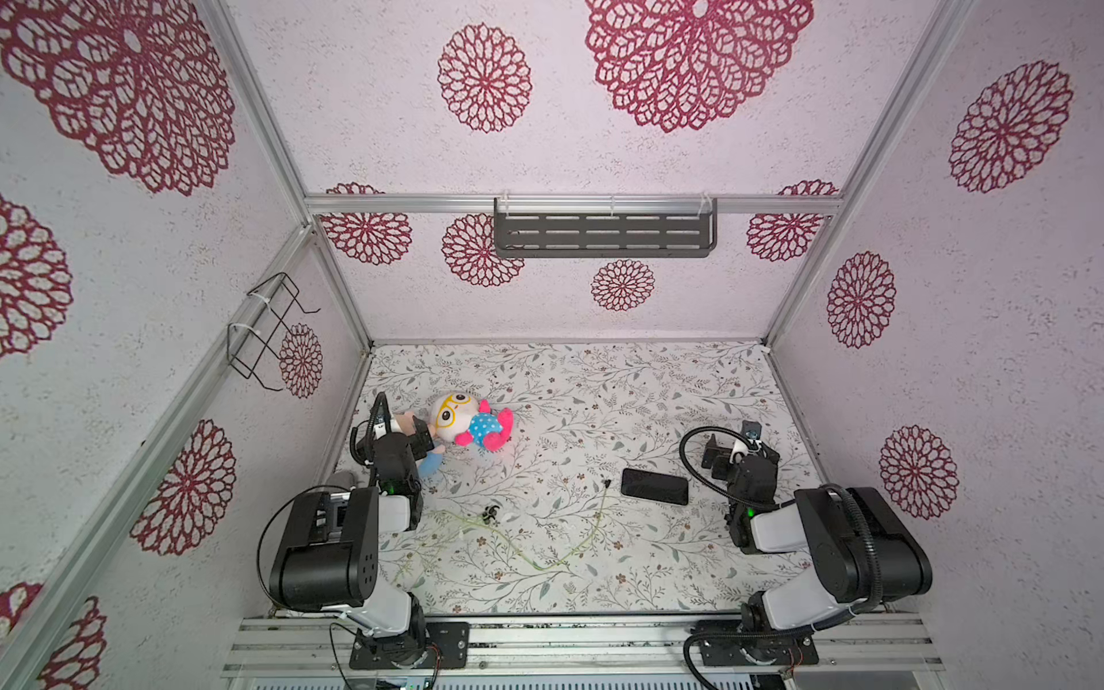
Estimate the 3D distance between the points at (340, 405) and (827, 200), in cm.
128.7
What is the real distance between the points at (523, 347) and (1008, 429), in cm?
97.9
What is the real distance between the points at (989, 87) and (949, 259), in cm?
25.5
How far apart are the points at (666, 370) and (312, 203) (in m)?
0.943
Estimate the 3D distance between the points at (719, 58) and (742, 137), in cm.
15.4
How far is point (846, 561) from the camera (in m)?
0.458
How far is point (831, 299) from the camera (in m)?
1.033
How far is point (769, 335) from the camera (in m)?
1.257
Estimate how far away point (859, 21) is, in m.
0.724
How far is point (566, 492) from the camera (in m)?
0.946
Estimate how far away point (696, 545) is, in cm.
87.3
